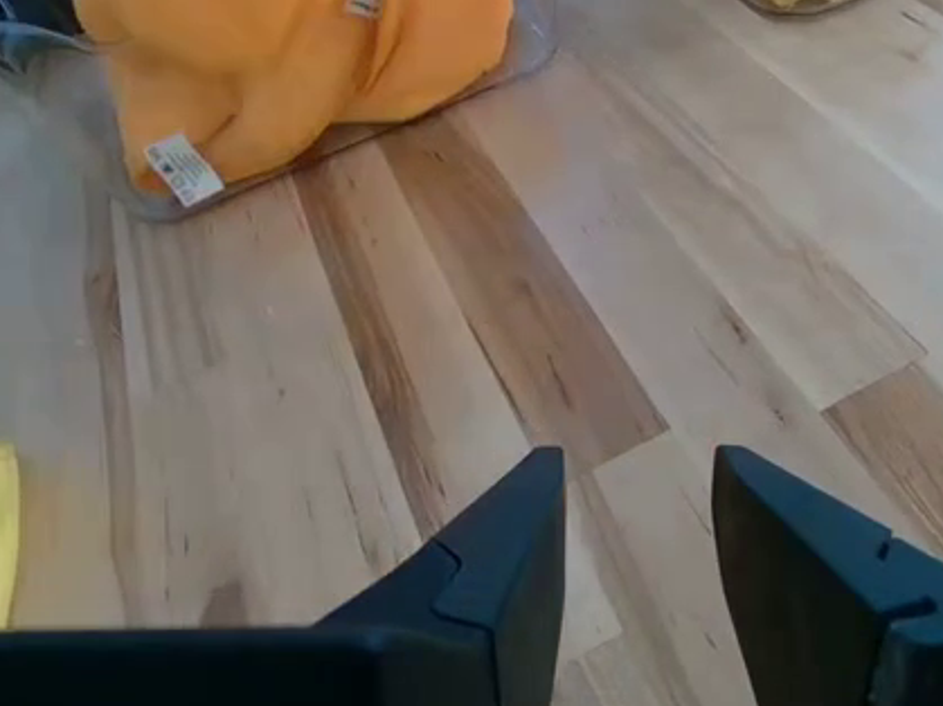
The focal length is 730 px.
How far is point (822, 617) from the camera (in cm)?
6.9
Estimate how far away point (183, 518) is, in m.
0.252
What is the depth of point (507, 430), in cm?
25.4
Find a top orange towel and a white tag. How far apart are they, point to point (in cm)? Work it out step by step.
Top orange towel: pixel (248, 61), depth: about 31.5 cm
White tag: pixel (194, 183), depth: about 33.4 cm
Gap across the image: about 5.9 cm
Depth gap = 33.4 - 31.5 = 1.9 cm
Straight-line distance = sqrt(gap across the image^2 + depth gap^2) = sqrt(5.9^2 + 1.9^2) = 6.2 cm
